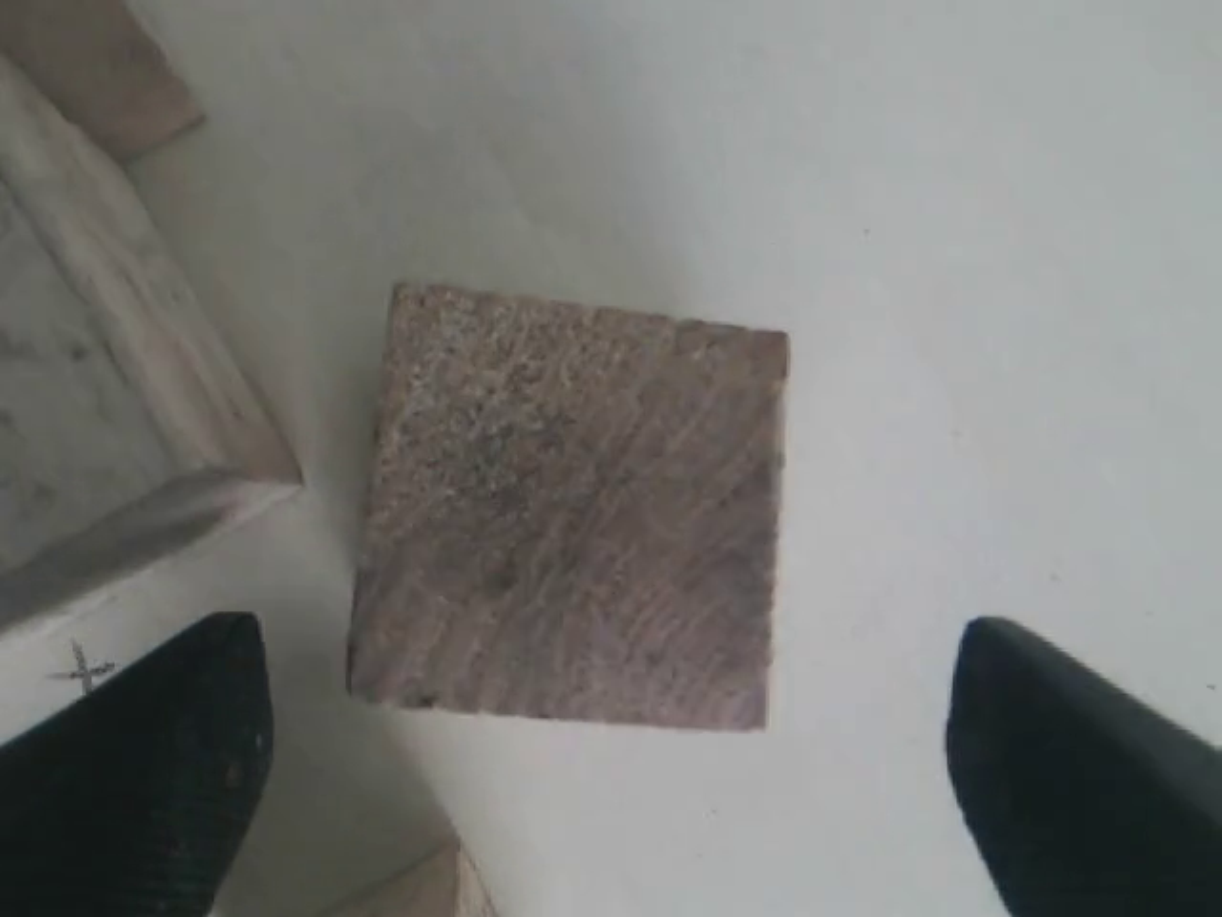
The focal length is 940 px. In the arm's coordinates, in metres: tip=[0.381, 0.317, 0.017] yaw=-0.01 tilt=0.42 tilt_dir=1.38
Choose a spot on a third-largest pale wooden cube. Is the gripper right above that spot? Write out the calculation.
Third-largest pale wooden cube: at (575, 505)
Where the gripper would land: (604, 671)
Gap right in the picture ~ -0.004 m
Gap up in the picture ~ 0.021 m
Picture right, in the arm's axes = (cos(yaw), sin(yaw)) = (cos(-0.01), sin(-0.01)) = (1.000, -0.010)
Picture up, in the arm's axes = (-sin(yaw), cos(yaw)) = (0.010, 1.000)
Move = gap right * picture right + gap up * picture up = -0.004 * (1.000, -0.010) + 0.021 * (0.010, 1.000) = (-0.004, 0.021) m
Goal = tip + move = (0.381, 0.317) + (-0.004, 0.021) = (0.377, 0.338) m
Distance to move = sqrt((-0.004)**2 + 0.021**2) = 0.021 m
Lined up (within 0.02 m)? 0.021 >= 0.02, so no
